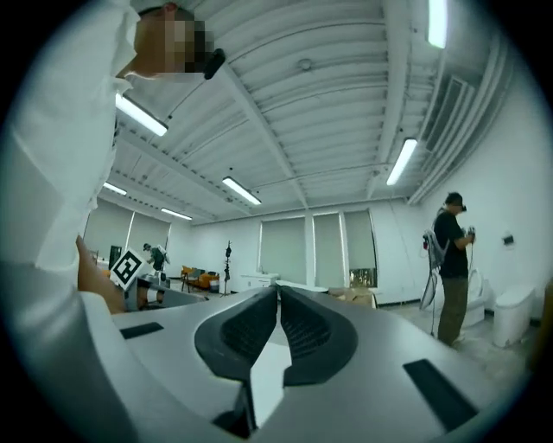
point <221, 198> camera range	320 centimetres.
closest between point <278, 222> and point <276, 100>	Point <276, 100>.
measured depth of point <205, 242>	526 centimetres.
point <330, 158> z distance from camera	219 centimetres.
